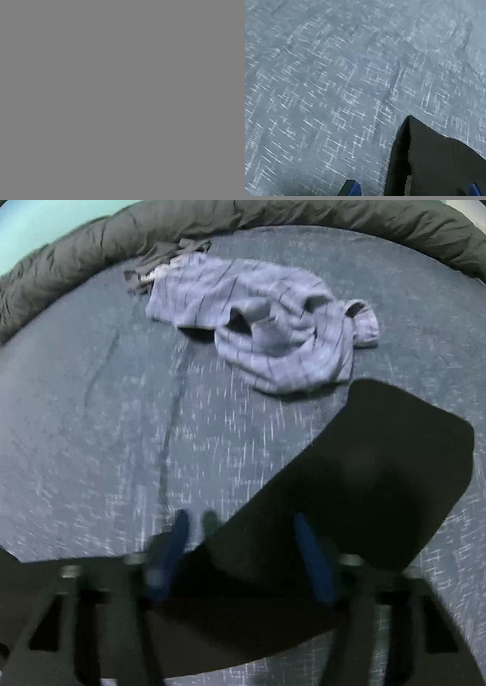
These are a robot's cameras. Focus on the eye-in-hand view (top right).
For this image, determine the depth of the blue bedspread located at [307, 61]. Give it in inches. about 8.9in
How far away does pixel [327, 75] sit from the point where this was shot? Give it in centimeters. about 22.2cm
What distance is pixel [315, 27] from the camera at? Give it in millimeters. about 260mm
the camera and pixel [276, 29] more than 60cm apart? nope
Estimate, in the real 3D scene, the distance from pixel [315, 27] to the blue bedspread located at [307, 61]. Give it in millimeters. about 60mm
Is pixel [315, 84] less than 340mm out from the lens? yep
